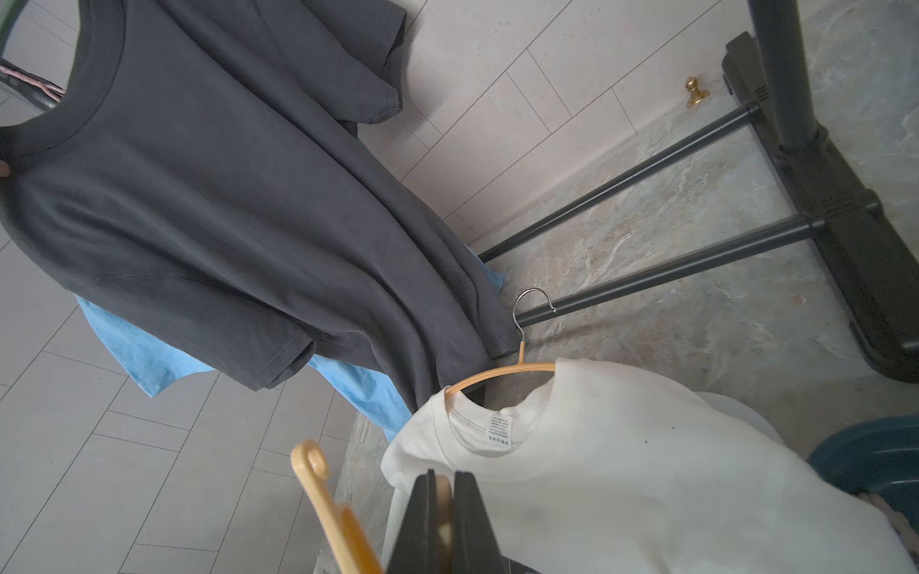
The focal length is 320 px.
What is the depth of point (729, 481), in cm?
17.2
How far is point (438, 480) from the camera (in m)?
0.091
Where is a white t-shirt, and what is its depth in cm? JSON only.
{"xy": [633, 481], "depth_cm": 20.8}
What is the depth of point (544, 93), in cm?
47.9
